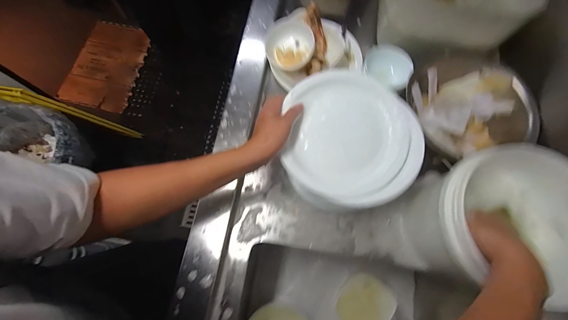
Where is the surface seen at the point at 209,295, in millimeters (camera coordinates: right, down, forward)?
(-139, 254, 481)

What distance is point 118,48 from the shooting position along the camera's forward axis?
175.0 centimetres

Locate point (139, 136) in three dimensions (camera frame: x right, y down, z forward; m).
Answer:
(-0.822, -0.136, 1.462)

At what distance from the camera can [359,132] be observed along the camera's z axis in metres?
0.465

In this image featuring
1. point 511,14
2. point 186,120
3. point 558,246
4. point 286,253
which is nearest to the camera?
point 558,246

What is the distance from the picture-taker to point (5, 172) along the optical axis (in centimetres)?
25.5

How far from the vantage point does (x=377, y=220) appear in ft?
1.821

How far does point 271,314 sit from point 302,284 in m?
0.116

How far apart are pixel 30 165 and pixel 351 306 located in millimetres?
797

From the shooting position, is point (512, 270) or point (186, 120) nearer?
point (512, 270)

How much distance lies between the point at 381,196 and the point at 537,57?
1.923 ft

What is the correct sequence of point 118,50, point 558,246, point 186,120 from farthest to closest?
point 118,50 → point 186,120 → point 558,246

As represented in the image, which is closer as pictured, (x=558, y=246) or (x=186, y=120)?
(x=558, y=246)

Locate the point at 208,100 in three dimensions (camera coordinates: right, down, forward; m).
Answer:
(-0.487, -0.379, 1.647)

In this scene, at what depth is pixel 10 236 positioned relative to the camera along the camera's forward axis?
0.237 meters

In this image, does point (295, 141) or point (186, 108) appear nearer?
point (295, 141)

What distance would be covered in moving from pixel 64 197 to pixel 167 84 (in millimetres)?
1541

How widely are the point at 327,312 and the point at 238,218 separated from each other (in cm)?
45.2

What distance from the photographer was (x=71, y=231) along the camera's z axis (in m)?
0.298

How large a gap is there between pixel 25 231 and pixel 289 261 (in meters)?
0.624

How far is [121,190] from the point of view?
0.345 meters

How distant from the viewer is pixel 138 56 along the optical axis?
1737mm

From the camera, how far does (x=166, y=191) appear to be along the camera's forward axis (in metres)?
0.368
